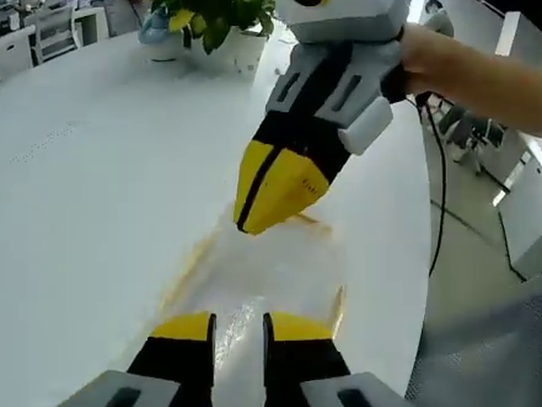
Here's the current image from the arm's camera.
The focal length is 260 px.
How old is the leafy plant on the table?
Can't tell from the photo.
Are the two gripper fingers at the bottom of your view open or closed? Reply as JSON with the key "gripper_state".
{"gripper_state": "open"}
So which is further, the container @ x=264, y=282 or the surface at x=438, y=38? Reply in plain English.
Between the container @ x=264, y=282 and the surface at x=438, y=38, the more distant from the lens is the container @ x=264, y=282.
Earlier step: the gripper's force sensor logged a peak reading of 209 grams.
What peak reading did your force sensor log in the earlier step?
The force sensor logged a peak reading of 209 grams.
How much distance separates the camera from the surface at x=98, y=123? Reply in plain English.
The surface at x=98, y=123 lies at roughly 35.7cm from the camera.
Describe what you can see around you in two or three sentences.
A white table with a curved edge fills most of the view, with a clear, shiny item with yellowish edges lying on it near the gripper's fingers. Another yellow, black and grey gripper reaches in from the upper right, with a person's arm beside it. A leafy green plant stands at the far side of the table, and chairs and other furniture are in the background.
